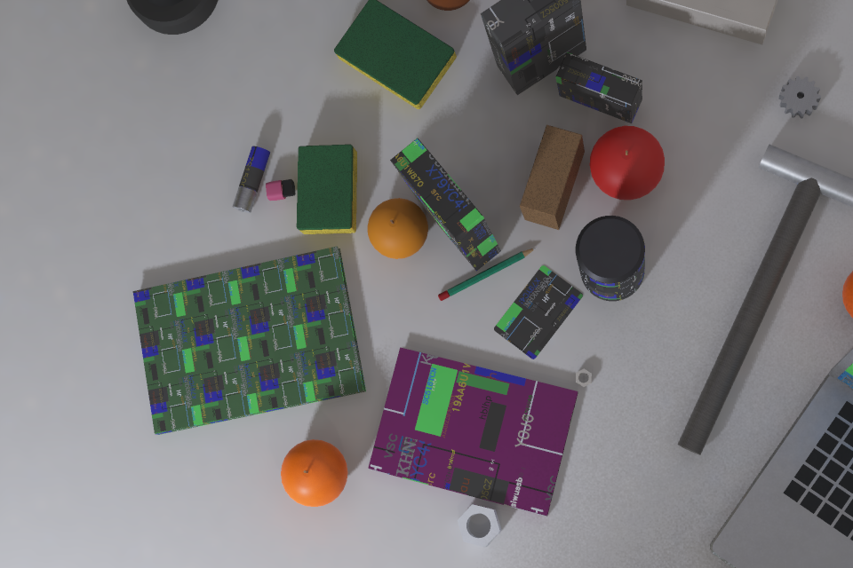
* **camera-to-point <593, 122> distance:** 1.49 m
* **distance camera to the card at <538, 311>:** 1.47 m
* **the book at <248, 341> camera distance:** 1.50 m
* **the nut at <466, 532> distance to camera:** 1.42 m
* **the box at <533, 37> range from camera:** 1.38 m
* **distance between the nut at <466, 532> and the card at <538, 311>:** 0.24 m
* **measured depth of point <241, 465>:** 1.49 m
